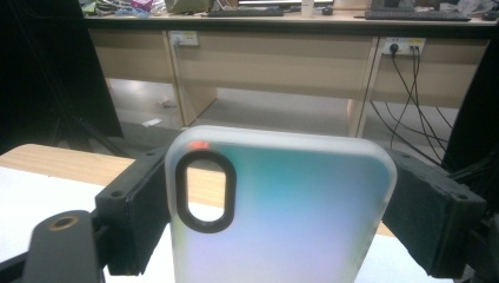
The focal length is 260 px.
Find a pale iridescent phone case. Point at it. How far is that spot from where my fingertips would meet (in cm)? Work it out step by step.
Where the fingertips would meet: pixel (269, 157), depth: about 11.2 cm
Pale iridescent phone case: pixel (312, 182), depth: about 7.6 cm
Ahead = object depth - fingertip depth = 7.6 - 11.2 = -3.6 cm
Right of the fingertips: about 1.0 cm
Down from the fingertips: about 0.5 cm
Straight-line distance = sqrt(ahead^2 + right^2 + down^2) = sqrt((-3.6)^2 + 1.0^2 + 0.5^2) = 3.8 cm
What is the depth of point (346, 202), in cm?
7.9
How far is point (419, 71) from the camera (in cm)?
128.3
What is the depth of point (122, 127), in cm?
190.2
